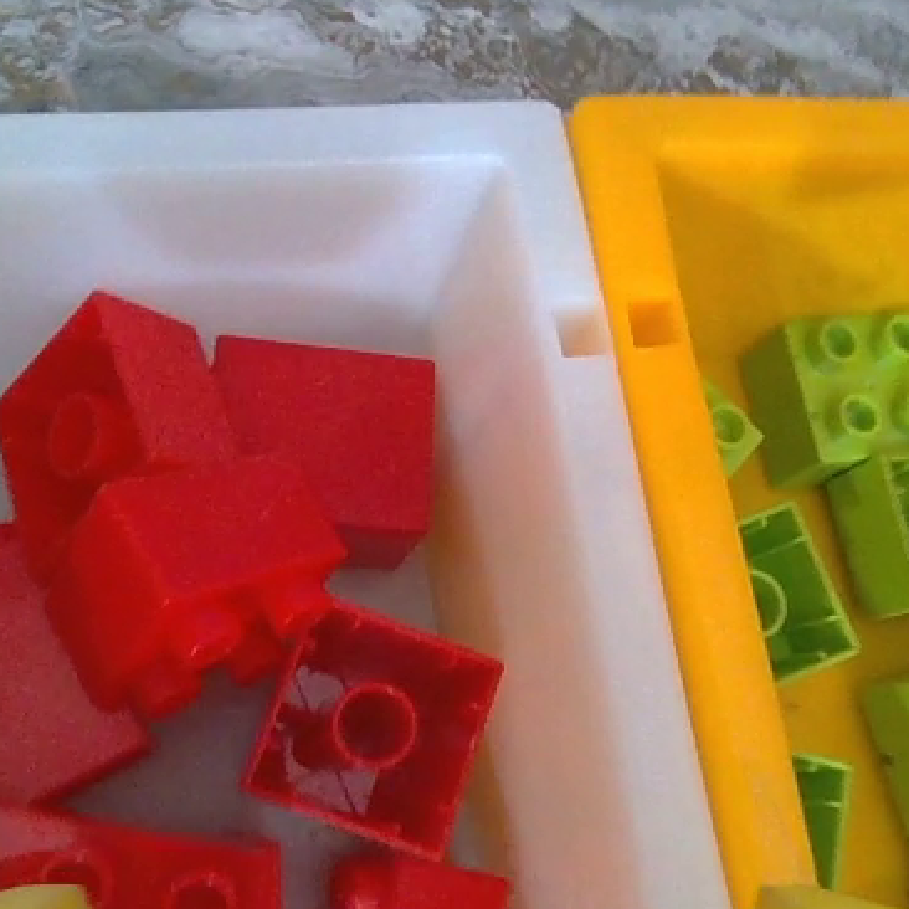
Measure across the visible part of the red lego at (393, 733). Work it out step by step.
Actual size ≈ 3.3 cm
Endpoints: (278, 691), (471, 763)
Apparent size = sqrt((471 - 278)^2 + (763 - 691)^2) = 206 px
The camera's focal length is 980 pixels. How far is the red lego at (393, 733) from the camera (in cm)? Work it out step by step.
Depth = focal length * actual size / apparent size = 980 * 3.3 / 206 = 15.7 cm
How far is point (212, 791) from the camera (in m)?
0.18
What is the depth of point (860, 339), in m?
0.20
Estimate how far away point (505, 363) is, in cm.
14.0
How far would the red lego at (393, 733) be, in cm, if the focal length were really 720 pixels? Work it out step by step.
Depth = focal length * actual size / apparent size = 720 * 3.3 / 206 = 11.5 cm
